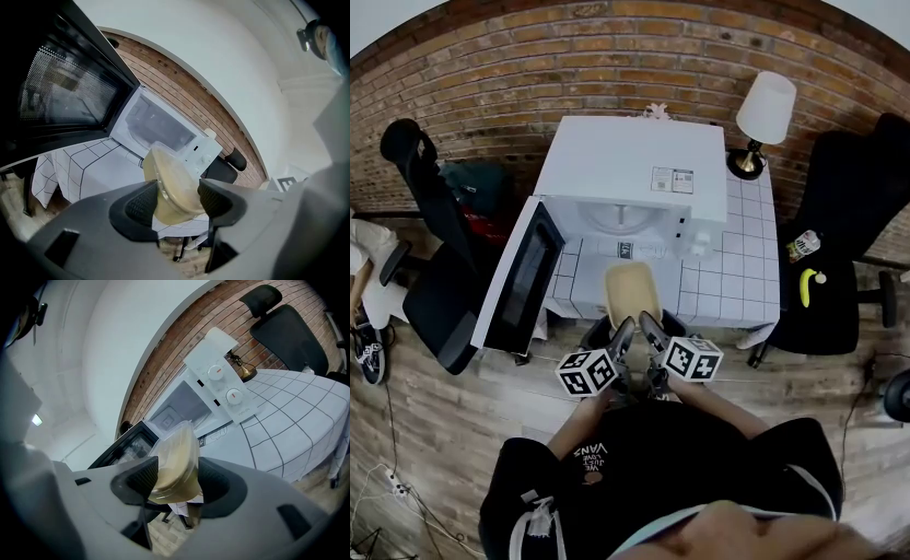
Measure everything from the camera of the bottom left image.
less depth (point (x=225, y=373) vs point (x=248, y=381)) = Point (x=225, y=373)
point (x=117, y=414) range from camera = 1127mm
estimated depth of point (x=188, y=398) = 547mm
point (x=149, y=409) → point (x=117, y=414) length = 1098mm
